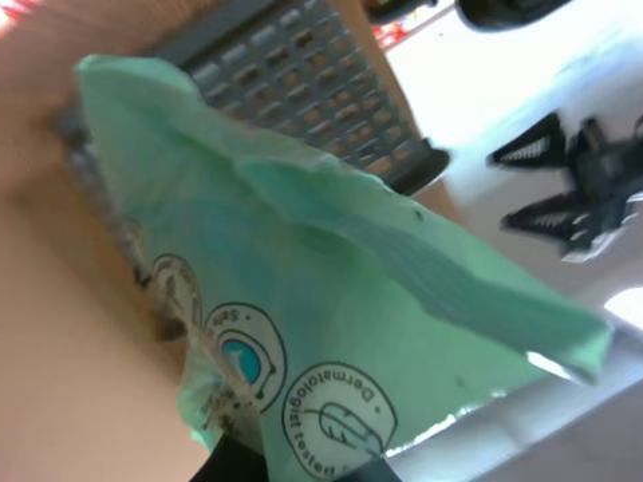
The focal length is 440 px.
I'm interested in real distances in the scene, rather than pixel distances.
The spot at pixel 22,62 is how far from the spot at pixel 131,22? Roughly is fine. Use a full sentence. The 3D distance between the spot at pixel 131,22 and the spot at pixel 22,62 comes to 4 inches.
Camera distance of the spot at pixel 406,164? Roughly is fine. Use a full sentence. The distance from the camera to the spot at pixel 406,164 comes out to 19 inches.
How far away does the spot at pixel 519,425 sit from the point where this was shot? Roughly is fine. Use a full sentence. The spot at pixel 519,425 sits 82 inches from the camera.
